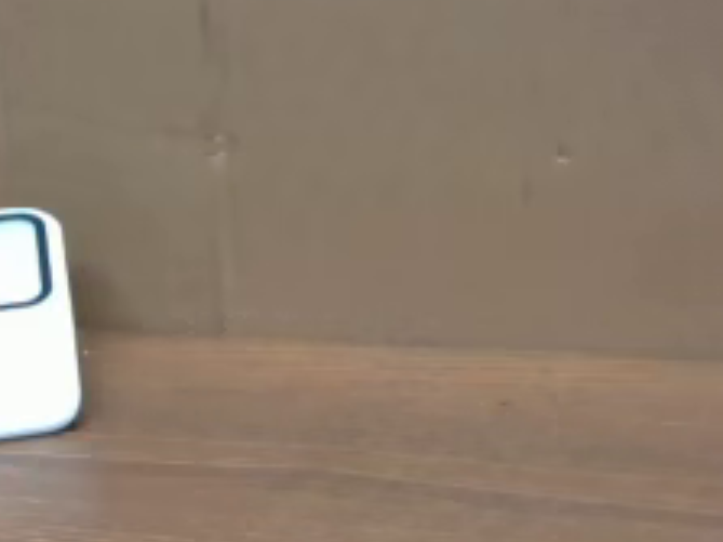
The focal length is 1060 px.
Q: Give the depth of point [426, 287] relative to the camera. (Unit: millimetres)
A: In camera coordinates, point [426, 287] has a depth of 622 mm.
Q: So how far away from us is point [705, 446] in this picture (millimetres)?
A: The camera is separated from point [705, 446] by 525 mm.
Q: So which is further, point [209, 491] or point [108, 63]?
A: Checking point [209, 491] against point [108, 63], the farther from the camera turns out to be point [108, 63].
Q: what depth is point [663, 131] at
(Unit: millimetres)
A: In camera coordinates, point [663, 131] has a depth of 572 mm.
